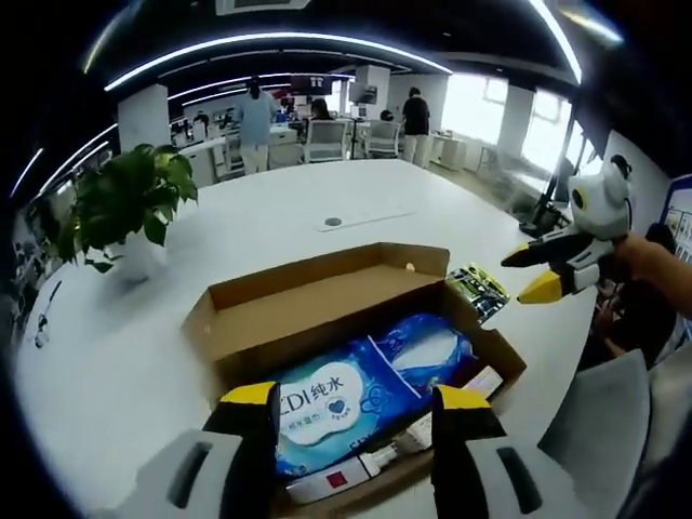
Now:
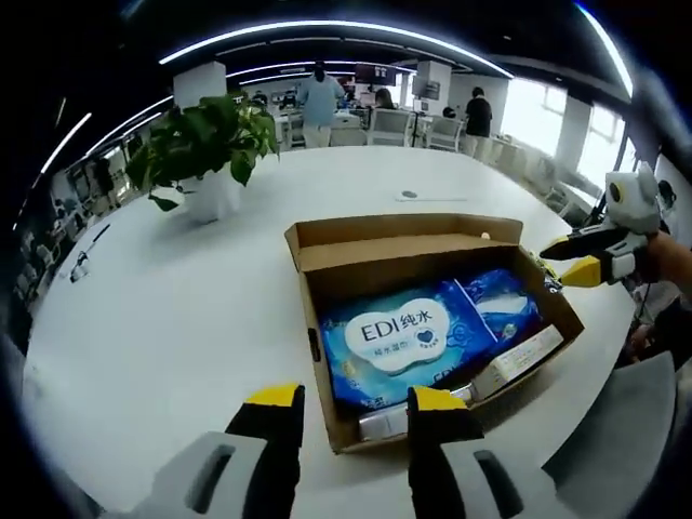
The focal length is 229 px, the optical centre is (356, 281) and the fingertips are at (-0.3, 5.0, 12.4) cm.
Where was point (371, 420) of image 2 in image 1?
[297, 486]
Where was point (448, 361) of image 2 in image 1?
[362, 429]
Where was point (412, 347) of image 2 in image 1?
[324, 419]
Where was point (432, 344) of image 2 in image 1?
[344, 414]
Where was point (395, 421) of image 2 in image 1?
[321, 485]
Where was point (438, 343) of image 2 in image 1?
[350, 412]
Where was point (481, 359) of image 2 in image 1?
[402, 420]
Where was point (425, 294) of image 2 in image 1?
[337, 357]
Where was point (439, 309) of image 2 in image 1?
[352, 373]
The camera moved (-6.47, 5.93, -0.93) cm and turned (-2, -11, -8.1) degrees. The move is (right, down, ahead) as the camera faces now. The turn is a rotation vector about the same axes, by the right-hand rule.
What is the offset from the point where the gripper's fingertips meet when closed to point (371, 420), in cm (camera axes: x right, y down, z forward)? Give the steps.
In image 1: (297, 486)
Lens distortion: too large to triangulate
Estimated depth: about 16.8 cm
Right of the camera: about 1.3 cm
Down from the camera: about 11.7 cm
From the fingertips = (right, down, depth) - fingertips = (1.3, 11.7, 16.8) - (-0.3, 5.0, 12.4) = (1.6, 6.7, 4.4) cm
Between the fingers? no
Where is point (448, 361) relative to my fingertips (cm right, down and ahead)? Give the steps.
In image 1: (362, 429)
Lens distortion: too large to triangulate
Estimated depth: about 19.7 cm
Right of the camera: about 8.8 cm
Down from the camera: about 7.6 cm
From the fingertips = (right, down, depth) - fingertips = (8.8, 7.6, 19.7) - (-0.3, 5.0, 12.4) = (9.1, 2.6, 7.3) cm
Between the fingers? no
